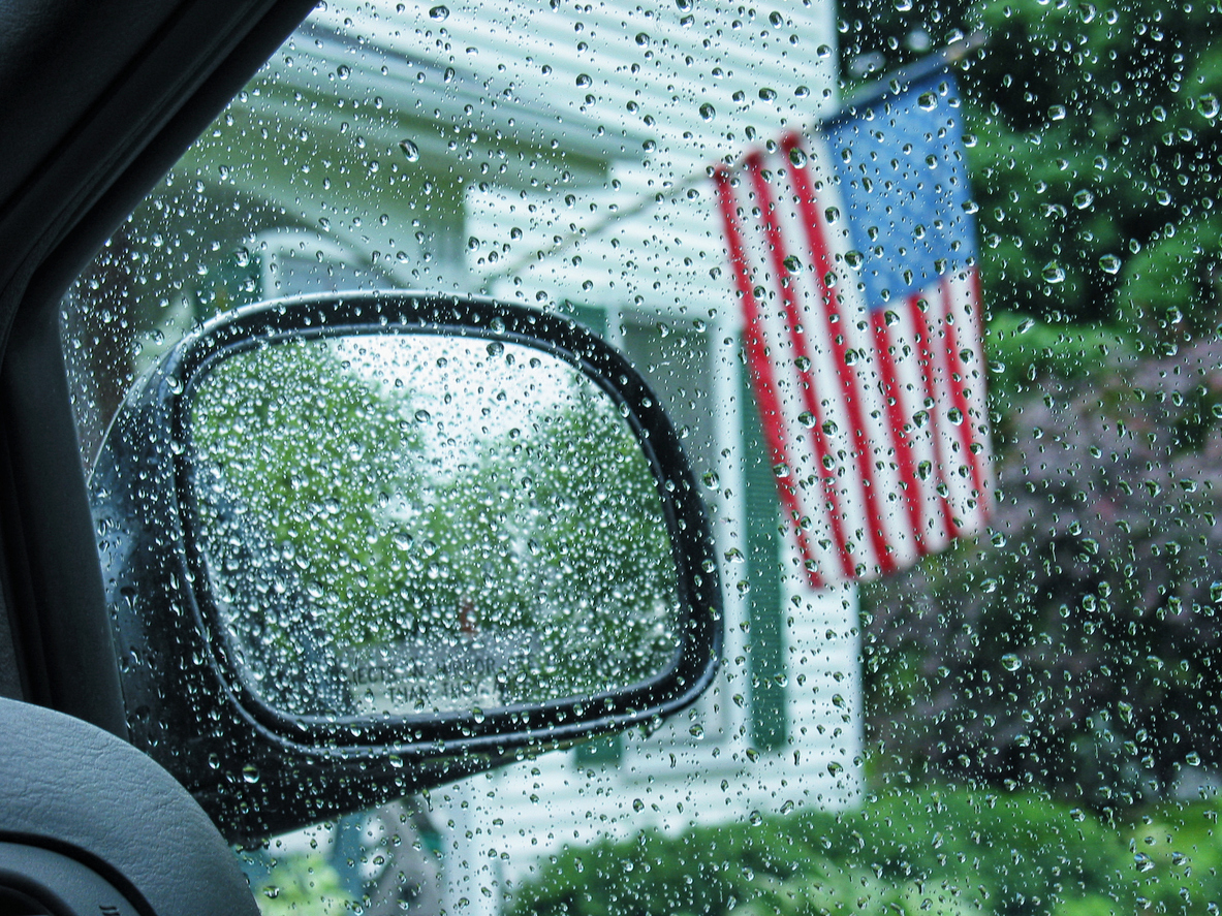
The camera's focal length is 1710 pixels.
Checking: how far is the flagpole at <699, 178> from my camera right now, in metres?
4.861 m.

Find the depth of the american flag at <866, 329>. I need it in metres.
4.886 m.

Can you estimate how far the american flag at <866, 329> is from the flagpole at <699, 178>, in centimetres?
64.5 cm.

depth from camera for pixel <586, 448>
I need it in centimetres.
441.9 cm.

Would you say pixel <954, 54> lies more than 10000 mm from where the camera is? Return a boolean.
False

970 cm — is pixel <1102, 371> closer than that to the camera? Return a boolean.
True

